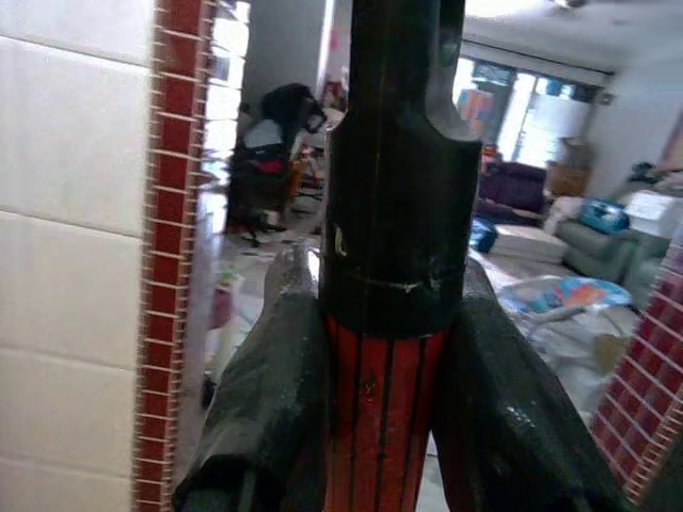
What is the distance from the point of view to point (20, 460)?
78.8 cm

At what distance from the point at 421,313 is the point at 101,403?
828 millimetres

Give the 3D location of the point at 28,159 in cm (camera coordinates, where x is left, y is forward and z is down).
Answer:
(42.9, 58.9, -12.8)

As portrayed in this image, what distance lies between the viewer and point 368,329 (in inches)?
2.60

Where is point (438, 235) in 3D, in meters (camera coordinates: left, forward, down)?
(-0.013, 0.060, -0.003)

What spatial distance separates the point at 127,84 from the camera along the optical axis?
54.3cm

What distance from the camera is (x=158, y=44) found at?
51.4 cm

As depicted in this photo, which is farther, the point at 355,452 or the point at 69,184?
the point at 69,184

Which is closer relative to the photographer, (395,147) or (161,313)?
(395,147)

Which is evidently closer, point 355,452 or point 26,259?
point 355,452

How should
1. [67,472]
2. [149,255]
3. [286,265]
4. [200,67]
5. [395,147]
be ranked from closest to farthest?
[395,147] < [286,265] < [200,67] < [149,255] < [67,472]

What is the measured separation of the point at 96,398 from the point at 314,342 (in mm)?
817

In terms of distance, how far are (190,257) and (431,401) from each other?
589 mm

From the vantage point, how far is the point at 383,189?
61 millimetres

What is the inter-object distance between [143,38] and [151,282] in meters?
0.323

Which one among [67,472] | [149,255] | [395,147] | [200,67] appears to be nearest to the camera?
[395,147]

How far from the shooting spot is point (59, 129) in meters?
0.572

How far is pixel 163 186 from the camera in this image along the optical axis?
0.577 metres

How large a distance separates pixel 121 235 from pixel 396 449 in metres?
0.640

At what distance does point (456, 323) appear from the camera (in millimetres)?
70

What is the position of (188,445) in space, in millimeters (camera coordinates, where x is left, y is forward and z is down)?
(297, 825, 364)

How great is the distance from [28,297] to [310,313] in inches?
30.36

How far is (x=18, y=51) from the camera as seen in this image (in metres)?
0.539
